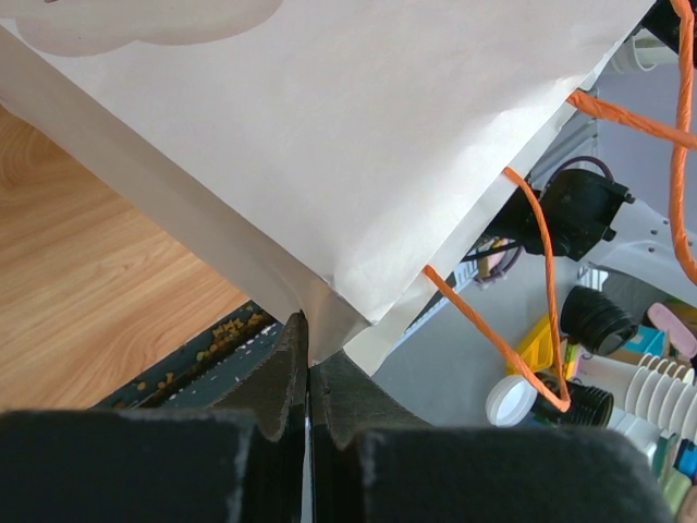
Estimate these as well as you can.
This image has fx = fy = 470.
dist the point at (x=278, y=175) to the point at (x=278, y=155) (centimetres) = 0.5
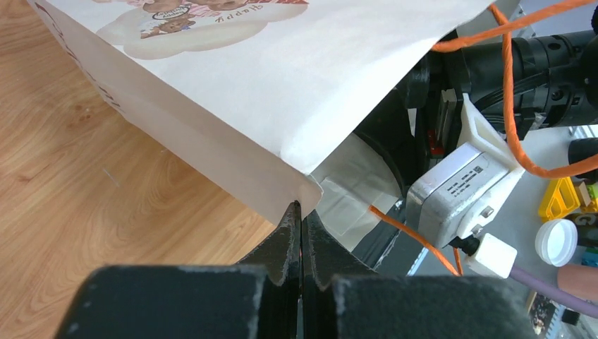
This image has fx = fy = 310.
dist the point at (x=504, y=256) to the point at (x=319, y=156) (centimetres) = 12.1
